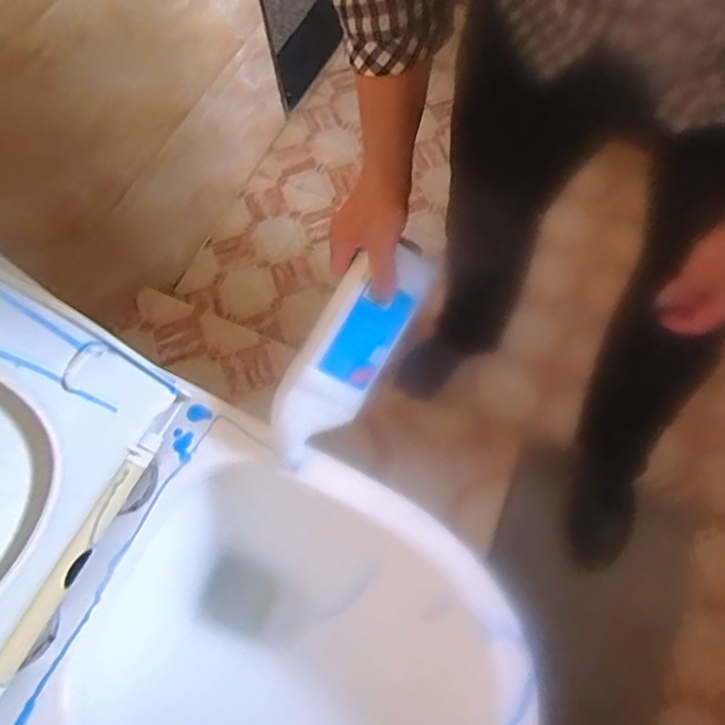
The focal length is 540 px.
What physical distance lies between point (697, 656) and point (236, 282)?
3.520 ft

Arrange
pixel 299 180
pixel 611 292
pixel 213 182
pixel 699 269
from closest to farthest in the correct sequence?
1. pixel 699 269
2. pixel 611 292
3. pixel 213 182
4. pixel 299 180

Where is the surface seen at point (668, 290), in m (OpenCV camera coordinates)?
(0.291, -0.069, 0.491)

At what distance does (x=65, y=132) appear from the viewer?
78.0 cm

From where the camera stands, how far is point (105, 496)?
514 mm

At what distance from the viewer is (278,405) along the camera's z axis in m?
0.523

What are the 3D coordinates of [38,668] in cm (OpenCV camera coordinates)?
(-28.4, 26.8, 50.5)

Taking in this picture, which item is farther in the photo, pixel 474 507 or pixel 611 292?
pixel 611 292

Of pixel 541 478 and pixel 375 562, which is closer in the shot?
pixel 375 562

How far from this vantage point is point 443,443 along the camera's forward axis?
3.189 feet

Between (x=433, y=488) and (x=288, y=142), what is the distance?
35.06 inches

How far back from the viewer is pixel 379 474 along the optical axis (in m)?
0.945

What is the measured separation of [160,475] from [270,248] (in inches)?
28.29

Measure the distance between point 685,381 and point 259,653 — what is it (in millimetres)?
607

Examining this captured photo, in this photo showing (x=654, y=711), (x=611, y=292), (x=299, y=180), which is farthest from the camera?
(x=299, y=180)

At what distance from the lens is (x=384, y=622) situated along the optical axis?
2.087 ft

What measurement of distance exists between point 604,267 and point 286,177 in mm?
743

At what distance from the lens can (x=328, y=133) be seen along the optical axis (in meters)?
1.327

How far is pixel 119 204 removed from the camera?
0.926m

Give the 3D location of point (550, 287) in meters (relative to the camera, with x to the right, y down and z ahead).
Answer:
(0.387, -0.155, 1.077)

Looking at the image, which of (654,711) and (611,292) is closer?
(654,711)

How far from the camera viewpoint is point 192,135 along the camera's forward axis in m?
1.032

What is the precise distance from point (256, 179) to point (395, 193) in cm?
85.6
